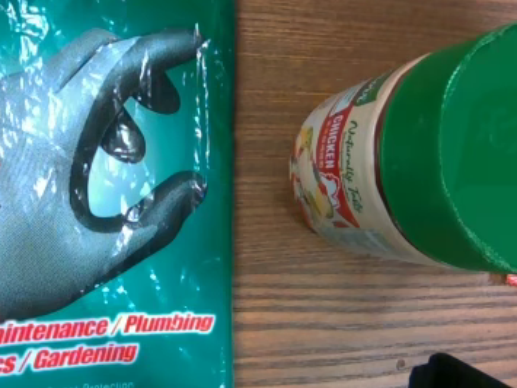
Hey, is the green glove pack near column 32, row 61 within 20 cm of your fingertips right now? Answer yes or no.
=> Yes
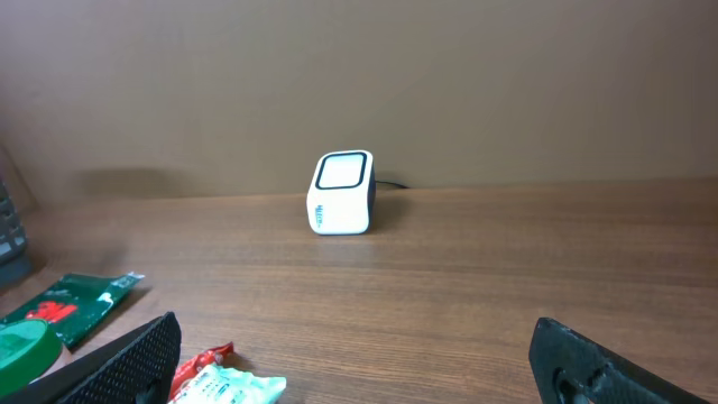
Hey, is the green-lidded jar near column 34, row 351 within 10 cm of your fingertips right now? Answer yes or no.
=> No
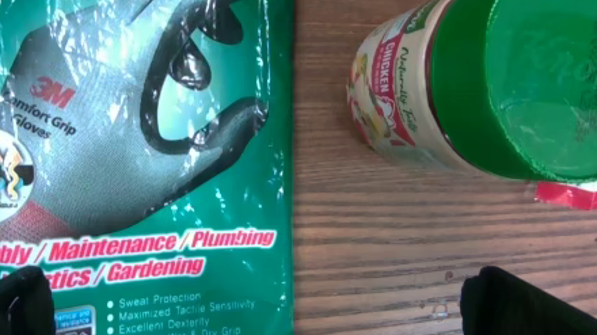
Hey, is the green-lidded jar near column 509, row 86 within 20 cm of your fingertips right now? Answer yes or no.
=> Yes
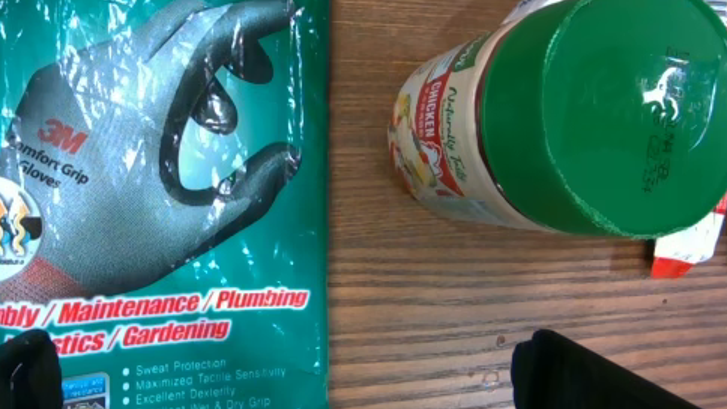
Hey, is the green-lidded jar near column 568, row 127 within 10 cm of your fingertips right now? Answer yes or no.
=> Yes
